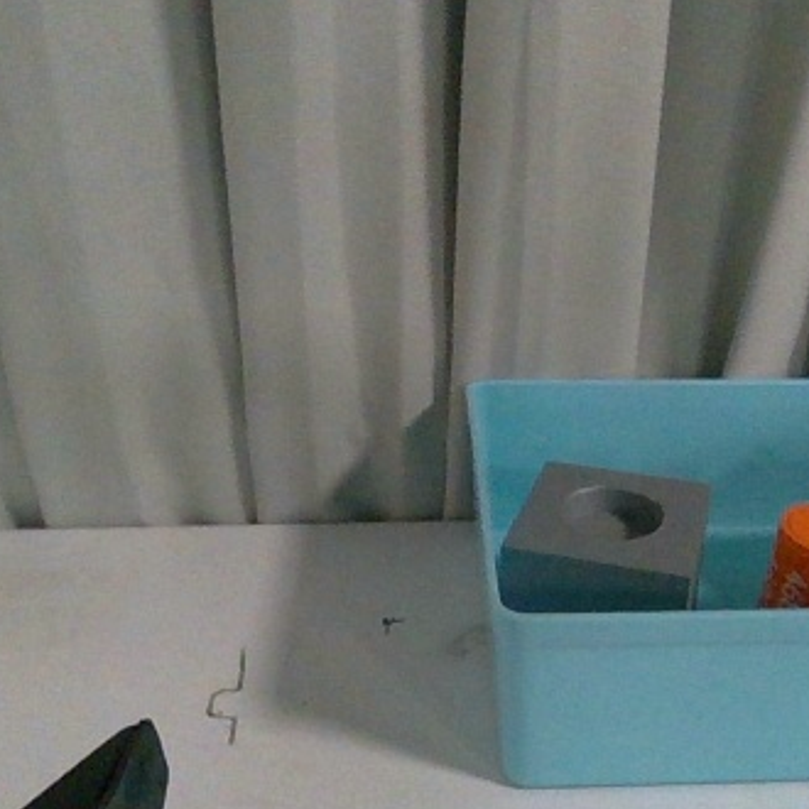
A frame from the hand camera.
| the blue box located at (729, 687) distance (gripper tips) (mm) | 323 |
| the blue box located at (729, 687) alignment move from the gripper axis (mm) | right: 106 / down: 189 |
